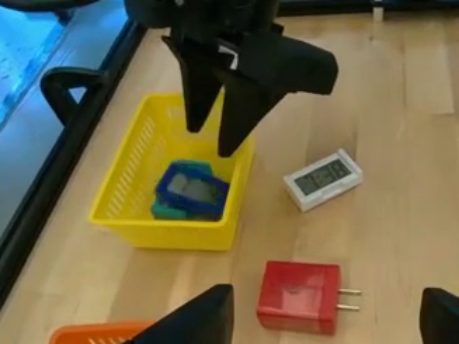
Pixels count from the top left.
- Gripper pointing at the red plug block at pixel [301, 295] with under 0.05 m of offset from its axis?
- No
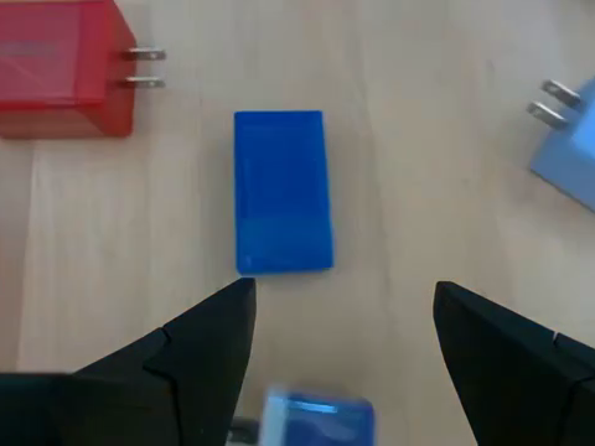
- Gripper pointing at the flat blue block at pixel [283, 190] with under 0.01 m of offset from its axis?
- No
